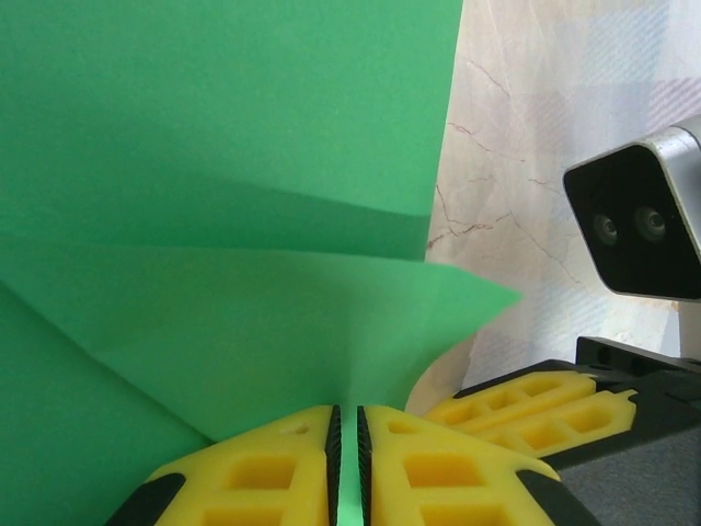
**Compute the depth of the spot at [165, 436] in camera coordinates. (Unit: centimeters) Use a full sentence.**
From the lens, the spot at [165, 436] is about 6.7 cm away.

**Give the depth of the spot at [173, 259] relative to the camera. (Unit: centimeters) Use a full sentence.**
The depth of the spot at [173, 259] is 6.1 cm.

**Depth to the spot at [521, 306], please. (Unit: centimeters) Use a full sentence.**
From the lens, the spot at [521, 306] is about 16.2 cm away.

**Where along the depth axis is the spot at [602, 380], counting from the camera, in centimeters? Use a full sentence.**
The range from the camera to the spot at [602, 380] is 11.1 cm.

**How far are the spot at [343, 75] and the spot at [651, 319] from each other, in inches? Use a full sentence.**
Between the spot at [343, 75] and the spot at [651, 319], the distance is 16.0 in.

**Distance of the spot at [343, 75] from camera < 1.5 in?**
no

